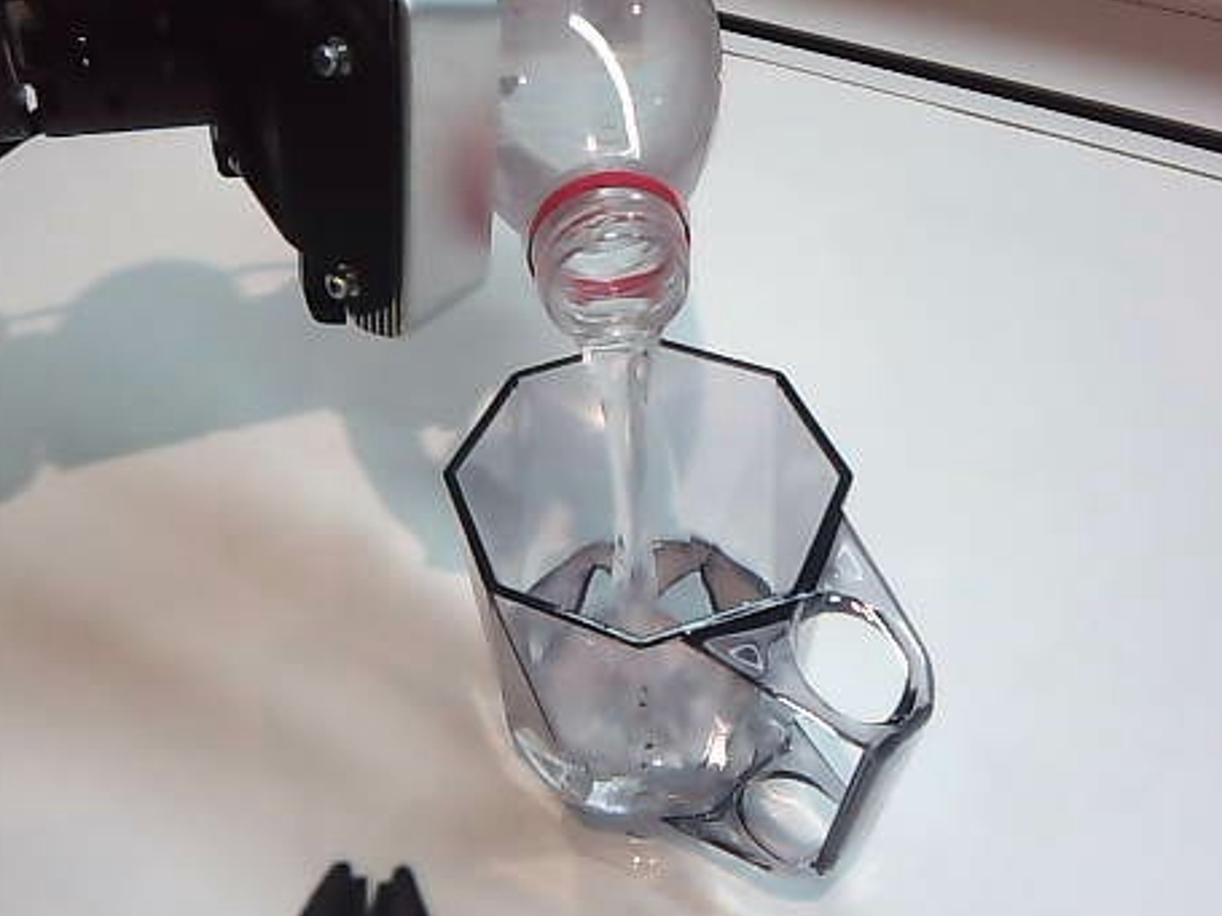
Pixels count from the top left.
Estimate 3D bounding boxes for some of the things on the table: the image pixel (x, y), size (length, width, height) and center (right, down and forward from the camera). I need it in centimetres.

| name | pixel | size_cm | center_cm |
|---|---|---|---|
| clear plastic cup | [772, 680] | [9.8, 8.3, 10.1] | [2.0, 3.6, 29.0] |

